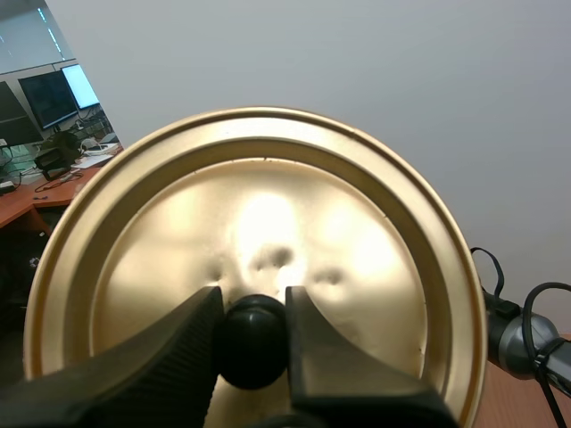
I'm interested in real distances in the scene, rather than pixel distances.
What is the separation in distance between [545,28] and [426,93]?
129 millimetres

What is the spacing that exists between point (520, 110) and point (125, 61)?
0.530 meters

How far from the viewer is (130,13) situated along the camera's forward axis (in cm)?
45.7

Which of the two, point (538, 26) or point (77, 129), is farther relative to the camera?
point (77, 129)

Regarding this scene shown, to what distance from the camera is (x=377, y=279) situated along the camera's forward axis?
0.148m

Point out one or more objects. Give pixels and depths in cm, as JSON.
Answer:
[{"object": "raised lid", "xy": [268, 197], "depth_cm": 15.2}]

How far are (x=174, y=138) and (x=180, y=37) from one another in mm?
381

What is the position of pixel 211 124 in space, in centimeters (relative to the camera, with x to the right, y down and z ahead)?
(-3.5, -3.9, 15.4)

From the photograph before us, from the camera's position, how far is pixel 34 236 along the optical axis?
6.077ft

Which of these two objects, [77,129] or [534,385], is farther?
[77,129]

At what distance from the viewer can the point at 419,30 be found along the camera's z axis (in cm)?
39.3

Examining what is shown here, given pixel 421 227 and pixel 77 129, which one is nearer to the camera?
pixel 421 227

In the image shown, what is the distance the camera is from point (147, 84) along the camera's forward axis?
509 millimetres

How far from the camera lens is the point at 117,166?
0.494ft

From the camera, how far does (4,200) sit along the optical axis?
6.624 ft

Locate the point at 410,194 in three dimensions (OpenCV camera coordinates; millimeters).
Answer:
(50, -8, 147)

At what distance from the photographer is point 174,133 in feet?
0.501

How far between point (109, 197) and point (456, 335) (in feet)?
0.507
